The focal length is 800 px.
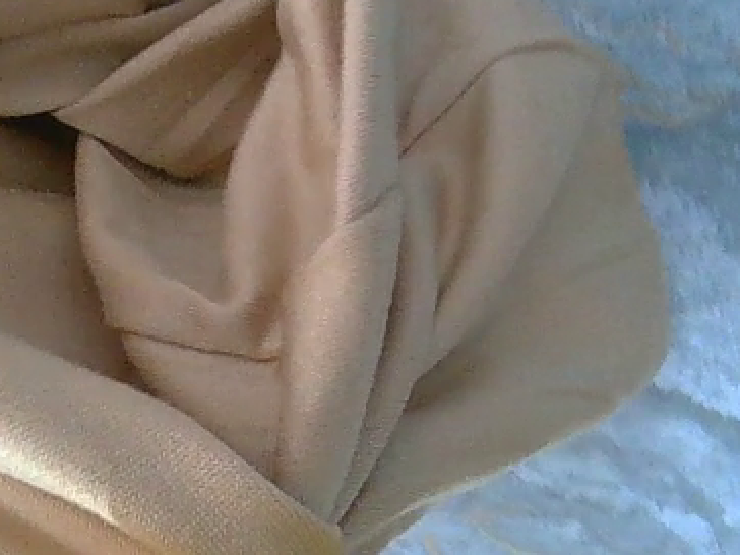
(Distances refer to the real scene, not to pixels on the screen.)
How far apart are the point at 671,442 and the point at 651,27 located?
11.6 centimetres

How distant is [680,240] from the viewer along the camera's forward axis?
22.2cm

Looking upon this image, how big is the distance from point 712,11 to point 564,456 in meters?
0.129

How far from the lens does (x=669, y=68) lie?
0.233 meters

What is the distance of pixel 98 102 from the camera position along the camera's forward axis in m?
0.137

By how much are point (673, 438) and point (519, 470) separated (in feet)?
0.133

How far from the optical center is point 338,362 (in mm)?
89

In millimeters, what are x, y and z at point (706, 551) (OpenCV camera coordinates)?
(82, 68, 203)

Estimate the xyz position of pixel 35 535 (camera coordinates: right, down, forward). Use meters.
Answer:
(-0.040, 0.031, 0.091)

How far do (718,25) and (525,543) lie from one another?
0.151 meters

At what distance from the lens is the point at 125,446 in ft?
0.247

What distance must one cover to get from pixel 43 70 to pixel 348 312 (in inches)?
3.30

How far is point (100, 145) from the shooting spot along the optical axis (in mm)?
142

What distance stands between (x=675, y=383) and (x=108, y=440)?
17.5 cm

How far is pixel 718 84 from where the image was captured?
0.228m

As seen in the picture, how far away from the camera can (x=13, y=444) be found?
74 millimetres

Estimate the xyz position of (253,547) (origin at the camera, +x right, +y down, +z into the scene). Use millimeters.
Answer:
(-11, 26, 74)

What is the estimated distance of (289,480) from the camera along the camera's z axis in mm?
85
